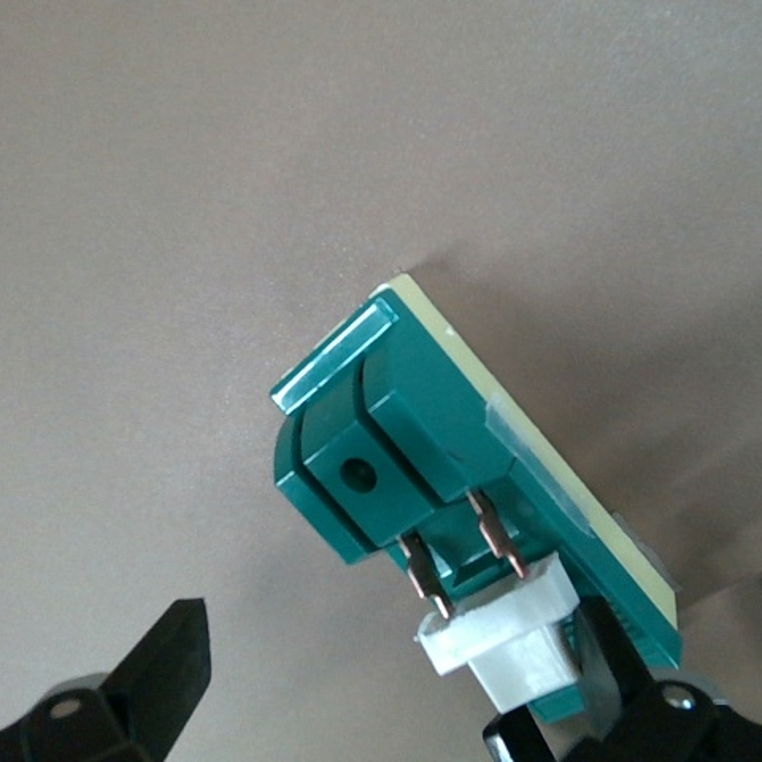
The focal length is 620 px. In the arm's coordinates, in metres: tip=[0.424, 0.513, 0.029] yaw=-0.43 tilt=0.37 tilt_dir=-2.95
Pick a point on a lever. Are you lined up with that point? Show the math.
Lever: pixel (507, 643)
Where the gripper would land: (421, 549)
Gap right in the picture: about 0.033 m
Gap up in the picture: about 0.006 m, ignoring height (the point only appears below the landing spot because of the viewpoint)
Picture right, in the arm's axes = (cos(yaw), sin(yaw)) = (cos(-0.43), sin(-0.43)) = (0.909, -0.417)
Picture up, in the arm's axes = (-sin(yaw), cos(yaw)) = (0.417, 0.909)
Move = gap right * picture right + gap up * picture up = 0.033 * (0.909, -0.417) + 0.006 * (0.417, 0.909) = (0.032, -0.008) m
Target = tip + move = (0.424, 0.513) + (0.032, -0.008) = (0.456, 0.505) m
Length of the move = sqrt(0.032^2 + (-0.008)^2) = 0.033 m
Lined up (within 0.02 m)? 0.033 >= 0.02, so no
